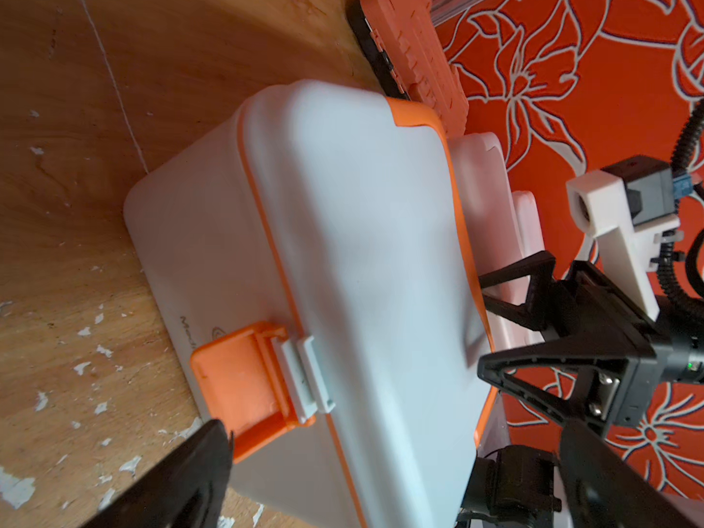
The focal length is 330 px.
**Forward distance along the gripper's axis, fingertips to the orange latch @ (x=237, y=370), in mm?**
36 mm

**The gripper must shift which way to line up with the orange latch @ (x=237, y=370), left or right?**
left

